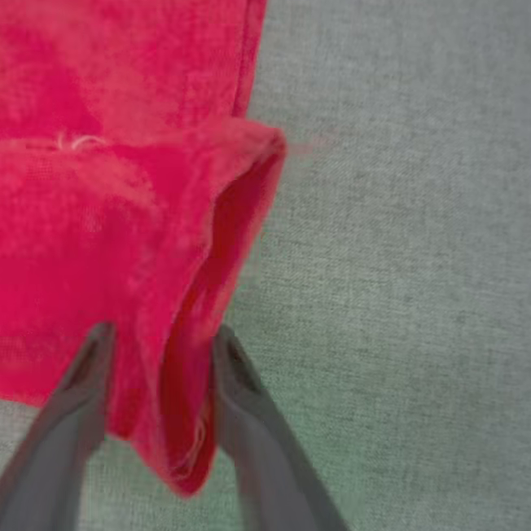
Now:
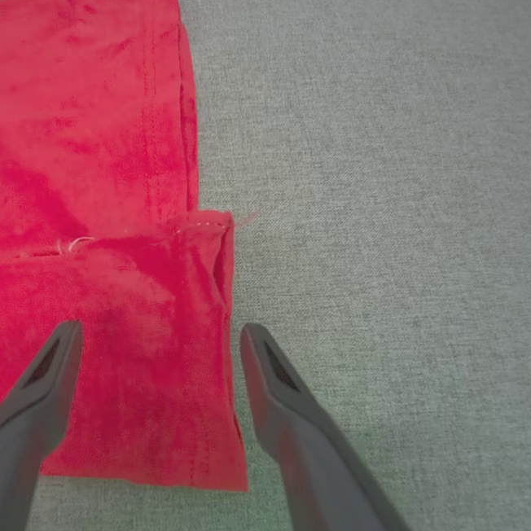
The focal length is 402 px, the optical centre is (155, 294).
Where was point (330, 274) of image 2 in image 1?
[380, 242]
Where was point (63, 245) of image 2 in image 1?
[66, 141]
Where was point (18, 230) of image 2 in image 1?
[14, 113]
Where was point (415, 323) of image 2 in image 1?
[459, 319]
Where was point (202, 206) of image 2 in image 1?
[249, 124]
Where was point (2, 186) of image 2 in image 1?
[2, 48]
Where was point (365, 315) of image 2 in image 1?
[406, 299]
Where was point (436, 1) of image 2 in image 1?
out of view
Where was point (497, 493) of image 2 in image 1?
[482, 508]
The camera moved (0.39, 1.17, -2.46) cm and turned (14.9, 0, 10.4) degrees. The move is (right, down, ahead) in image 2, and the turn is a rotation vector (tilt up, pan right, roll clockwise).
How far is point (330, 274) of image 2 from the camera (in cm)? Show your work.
In image 1: (380, 242)
Lens distortion: small
Corrected for the turn = (380, 242) rotated by (-14.9, 0, -10.4) degrees = (374, 307)
Disparity in x = 374 - 330 = 44 px
Pixels from centre = 374 - 155 = 219 px
Depth = (focal length * move right - pixels from centre * move ahead) / disparity = (402 * 0.39 - 219 * (-2.46)) / 44 = (156.78 - (-538.74)) / 44 = 695.52 / 44 = 15.8 cm
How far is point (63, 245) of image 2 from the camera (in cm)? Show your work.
In image 1: (66, 141)
Lens distortion: small
Corrected for the turn = (66, 141) rotated by (-14.9, 0, -10.4) degrees = (55, 269)
Disparity in y = 269 - 245 = 24 px
Pixels from centre = 269 - 294 = -25 px
Depth = (focal length * move down - pixels from centre * move ahead) / disparity = (402 * 1.17 - (-25) * (-2.46)) / 24 = (470.34 - 61.5) / 24 = 408.84 / 24 = 17.0 cm
